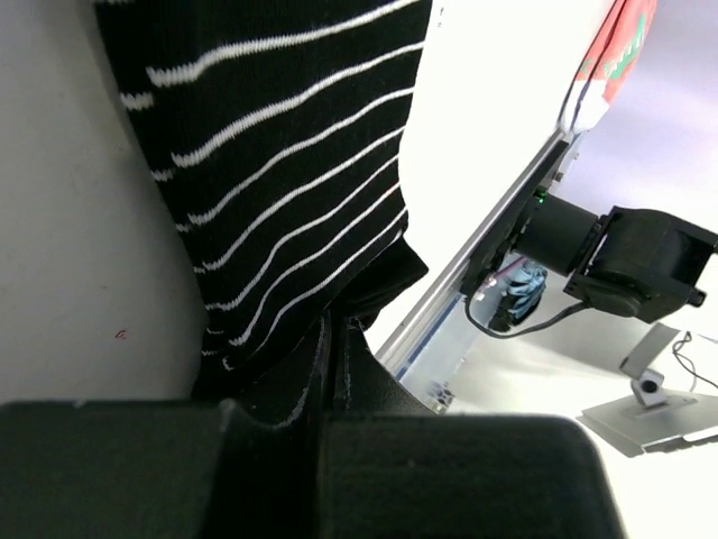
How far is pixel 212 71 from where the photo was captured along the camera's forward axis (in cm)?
6.2

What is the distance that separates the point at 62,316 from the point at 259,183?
40 mm

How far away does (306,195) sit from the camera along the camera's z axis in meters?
0.102

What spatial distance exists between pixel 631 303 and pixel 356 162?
1.067ft

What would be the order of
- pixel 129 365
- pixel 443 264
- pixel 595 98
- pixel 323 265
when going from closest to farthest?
pixel 129 365
pixel 323 265
pixel 443 264
pixel 595 98

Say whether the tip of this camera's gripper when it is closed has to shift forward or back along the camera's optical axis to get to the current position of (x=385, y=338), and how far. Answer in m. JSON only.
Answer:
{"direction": "forward", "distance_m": 0.111}

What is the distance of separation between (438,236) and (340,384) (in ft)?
0.550

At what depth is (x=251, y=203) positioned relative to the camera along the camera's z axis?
3.34 inches

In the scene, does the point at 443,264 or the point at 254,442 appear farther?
the point at 443,264

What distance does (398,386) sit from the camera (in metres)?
0.087

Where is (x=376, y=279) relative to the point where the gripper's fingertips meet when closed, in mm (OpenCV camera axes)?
(13, -15, 6)

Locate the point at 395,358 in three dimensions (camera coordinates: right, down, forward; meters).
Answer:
(0.027, 0.060, 0.307)

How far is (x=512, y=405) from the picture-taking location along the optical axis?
3.366 feet

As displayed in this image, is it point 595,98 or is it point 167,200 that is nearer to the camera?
point 167,200

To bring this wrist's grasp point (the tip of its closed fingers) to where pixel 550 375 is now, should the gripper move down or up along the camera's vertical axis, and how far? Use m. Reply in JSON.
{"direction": "down", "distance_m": 0.211}

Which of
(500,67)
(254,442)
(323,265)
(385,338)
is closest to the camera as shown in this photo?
(254,442)

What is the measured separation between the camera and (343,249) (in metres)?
0.129

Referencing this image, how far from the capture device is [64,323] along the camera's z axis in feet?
0.233

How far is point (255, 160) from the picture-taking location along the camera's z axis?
0.080m

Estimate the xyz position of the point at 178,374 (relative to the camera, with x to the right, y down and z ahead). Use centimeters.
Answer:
(-4.3, 2.4, 10.5)

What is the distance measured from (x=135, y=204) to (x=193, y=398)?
0.204 feet

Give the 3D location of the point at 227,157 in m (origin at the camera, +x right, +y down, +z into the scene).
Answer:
(-0.021, -0.019, 0.072)

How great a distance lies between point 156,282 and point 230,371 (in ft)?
0.110

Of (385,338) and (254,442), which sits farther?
(385,338)

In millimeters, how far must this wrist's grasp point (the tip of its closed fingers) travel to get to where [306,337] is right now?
31

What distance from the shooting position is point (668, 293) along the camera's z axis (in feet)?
1.075

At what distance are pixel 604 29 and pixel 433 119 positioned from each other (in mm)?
278
